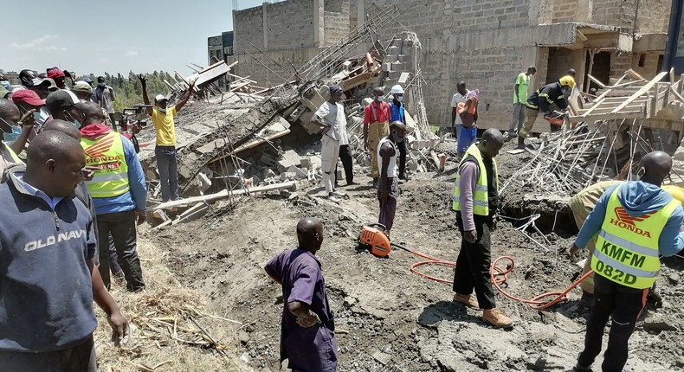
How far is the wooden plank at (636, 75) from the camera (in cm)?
860.9
